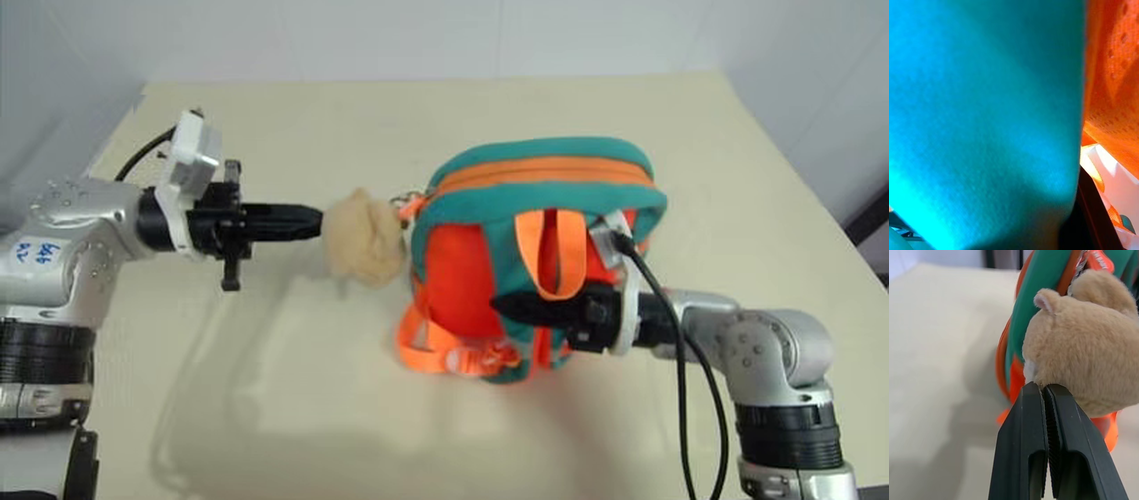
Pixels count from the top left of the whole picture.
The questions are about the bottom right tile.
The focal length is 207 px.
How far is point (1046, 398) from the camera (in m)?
0.08
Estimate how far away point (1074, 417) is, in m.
0.07
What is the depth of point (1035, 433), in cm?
6.3
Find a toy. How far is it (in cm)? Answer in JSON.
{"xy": [1094, 356], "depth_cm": 9.5}
